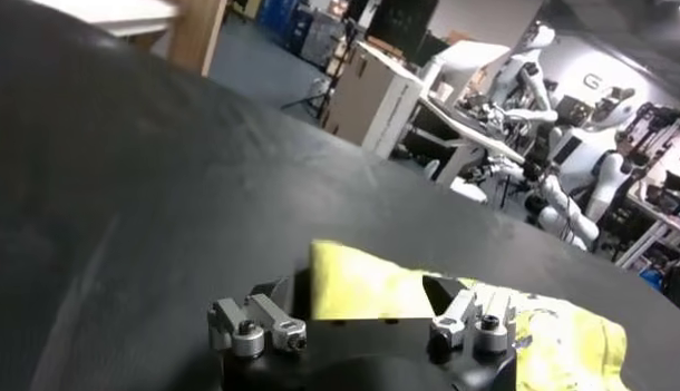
Can you tell how much farther the camera is from the spot at x=604, y=32 than from the spot at x=64, y=44?
Approximately 503.3 cm.
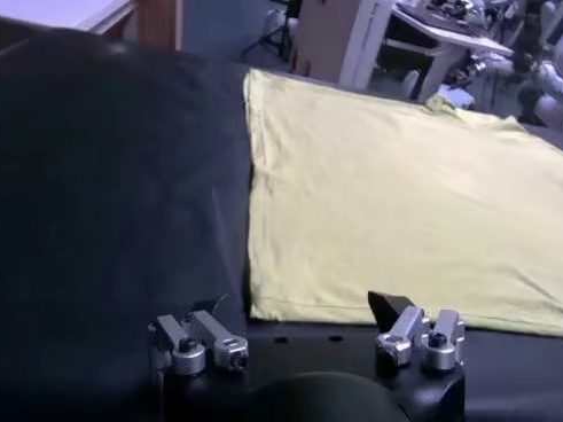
Can you tell how much farther the camera is from the spot at x=270, y=90 than from the spot at x=146, y=273?
Approximately 30.7 cm.
